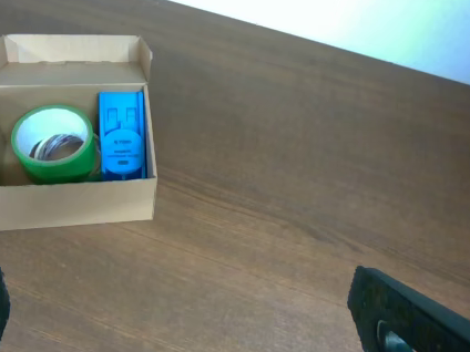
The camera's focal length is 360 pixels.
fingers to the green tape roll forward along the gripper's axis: 0.34 m
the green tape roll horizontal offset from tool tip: Left: 0.16 m
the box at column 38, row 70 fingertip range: 0.43 m
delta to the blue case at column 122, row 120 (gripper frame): Left: 0.07 m, down: 0.07 m, forward: 0.34 m
